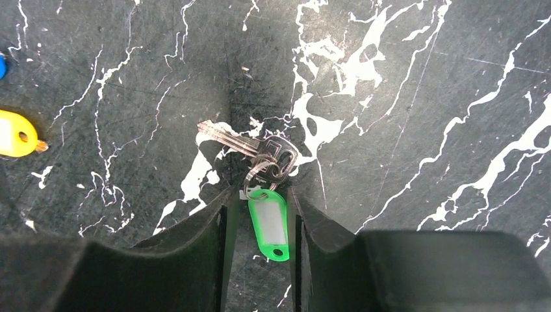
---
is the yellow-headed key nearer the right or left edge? left
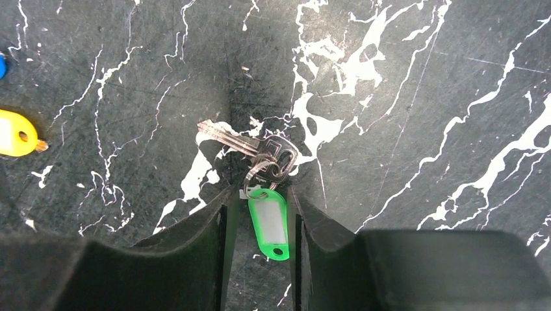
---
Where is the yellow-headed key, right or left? left
